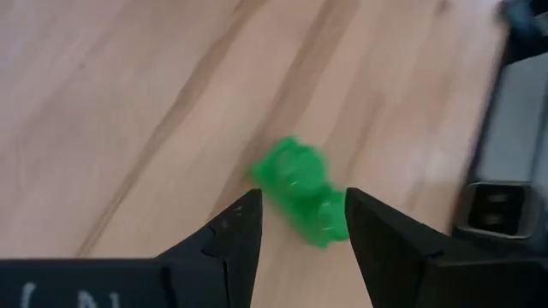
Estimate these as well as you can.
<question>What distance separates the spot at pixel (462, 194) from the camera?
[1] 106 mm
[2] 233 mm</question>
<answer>2</answer>
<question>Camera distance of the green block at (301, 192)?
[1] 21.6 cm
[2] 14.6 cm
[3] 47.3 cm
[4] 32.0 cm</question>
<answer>2</answer>
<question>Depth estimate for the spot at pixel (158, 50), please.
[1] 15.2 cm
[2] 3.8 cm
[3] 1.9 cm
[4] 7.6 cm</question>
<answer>1</answer>
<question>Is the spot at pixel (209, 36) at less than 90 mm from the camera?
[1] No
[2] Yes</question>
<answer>1</answer>
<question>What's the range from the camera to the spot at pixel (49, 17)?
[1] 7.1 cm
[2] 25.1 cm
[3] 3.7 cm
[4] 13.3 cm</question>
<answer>4</answer>
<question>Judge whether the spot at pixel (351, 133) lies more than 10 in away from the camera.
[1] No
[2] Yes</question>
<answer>1</answer>
